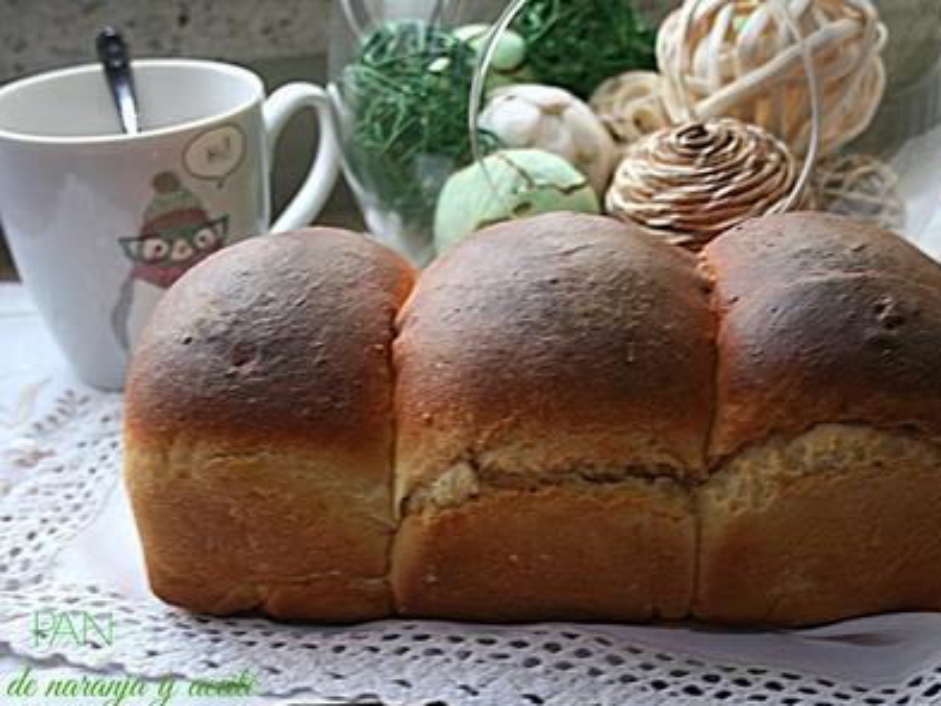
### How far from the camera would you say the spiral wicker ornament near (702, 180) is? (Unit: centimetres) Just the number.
71.9

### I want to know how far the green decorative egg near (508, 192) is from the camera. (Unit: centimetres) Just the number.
75.1

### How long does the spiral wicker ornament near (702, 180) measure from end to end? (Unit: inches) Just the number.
2.5

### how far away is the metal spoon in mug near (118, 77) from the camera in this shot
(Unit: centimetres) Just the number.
78.8

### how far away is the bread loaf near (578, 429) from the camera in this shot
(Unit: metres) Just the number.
0.589

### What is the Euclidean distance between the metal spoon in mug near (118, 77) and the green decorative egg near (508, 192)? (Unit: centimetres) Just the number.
15.5

